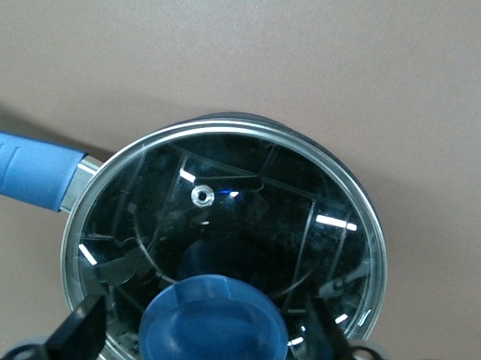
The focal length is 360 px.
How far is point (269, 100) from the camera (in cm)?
24.9
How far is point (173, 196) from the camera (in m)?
0.195
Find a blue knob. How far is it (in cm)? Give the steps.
Position in the image: (212, 327)
Opposite edges: (138, 330), (287, 330)
Size in the image = 287 − 138 = 149 px
Physical size ≈ 6.2 cm
Distance from the camera = focal length × physical size / size in the image = 360 × 6.2 / 149 = 15.0 cm
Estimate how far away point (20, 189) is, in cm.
19.1
